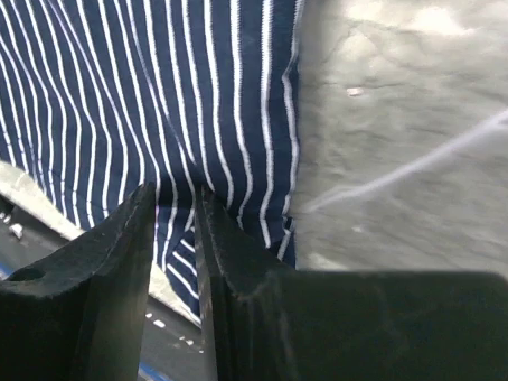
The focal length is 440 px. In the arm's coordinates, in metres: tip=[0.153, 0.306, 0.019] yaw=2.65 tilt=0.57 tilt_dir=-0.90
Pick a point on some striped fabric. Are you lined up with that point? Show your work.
Striped fabric: at (103, 19)
Going straight down, the gripper lands at: (180, 187)
Gap right in the picture ~ -0.026 m
Gap up in the picture ~ 0.055 m
Picture right, in the arm's axes = (cos(yaw), sin(yaw)) = (cos(2.65), sin(2.65)) = (-0.882, 0.472)
Picture up, in the arm's axes = (-sin(yaw), cos(yaw)) = (-0.472, -0.882)
Move = gap right * picture right + gap up * picture up = -0.026 * (-0.882, 0.472) + 0.055 * (-0.472, -0.882) = (-0.003, -0.061) m
Target = tip + move = (0.153, 0.306) + (-0.003, -0.061) = (0.150, 0.245) m
Distance to move = sqrt((-0.003)**2 + (-0.061)**2) = 0.061 m
Lined up (within 0.02 m)? 0.061 >= 0.02, so no
